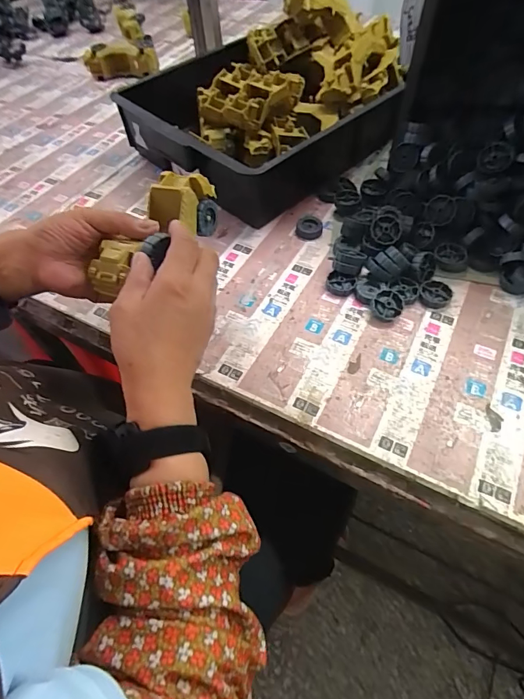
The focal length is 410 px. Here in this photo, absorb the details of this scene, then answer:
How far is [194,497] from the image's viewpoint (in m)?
0.283

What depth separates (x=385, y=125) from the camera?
2.334ft

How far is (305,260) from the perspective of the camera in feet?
1.896

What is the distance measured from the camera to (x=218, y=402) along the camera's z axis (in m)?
0.464

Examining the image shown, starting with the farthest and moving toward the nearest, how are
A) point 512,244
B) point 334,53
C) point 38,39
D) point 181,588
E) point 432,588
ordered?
point 38,39 > point 432,588 > point 334,53 > point 512,244 > point 181,588

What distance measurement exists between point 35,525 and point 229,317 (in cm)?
33.7

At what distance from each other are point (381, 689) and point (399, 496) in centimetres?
70.6

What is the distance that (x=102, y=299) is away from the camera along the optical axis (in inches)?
16.47

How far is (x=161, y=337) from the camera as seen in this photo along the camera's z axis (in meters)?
0.302

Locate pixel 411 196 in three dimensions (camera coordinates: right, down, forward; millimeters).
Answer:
(211, -216, 574)

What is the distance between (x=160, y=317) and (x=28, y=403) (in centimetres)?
15.5

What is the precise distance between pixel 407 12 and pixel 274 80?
228 millimetres

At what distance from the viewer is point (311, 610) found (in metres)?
0.915

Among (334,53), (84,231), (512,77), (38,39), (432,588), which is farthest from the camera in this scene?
(38,39)

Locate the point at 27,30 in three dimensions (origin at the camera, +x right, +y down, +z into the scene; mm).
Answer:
(-712, -967, 1234)

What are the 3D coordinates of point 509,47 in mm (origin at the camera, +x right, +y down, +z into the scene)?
(348, -425, 573)

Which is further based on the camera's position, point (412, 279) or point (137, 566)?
point (412, 279)

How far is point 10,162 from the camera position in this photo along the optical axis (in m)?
0.795

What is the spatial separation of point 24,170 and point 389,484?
809mm

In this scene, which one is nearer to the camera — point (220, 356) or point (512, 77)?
point (220, 356)

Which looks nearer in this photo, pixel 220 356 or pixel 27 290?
pixel 27 290

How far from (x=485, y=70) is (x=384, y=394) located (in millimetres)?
532

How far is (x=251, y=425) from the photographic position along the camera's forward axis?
45.3cm
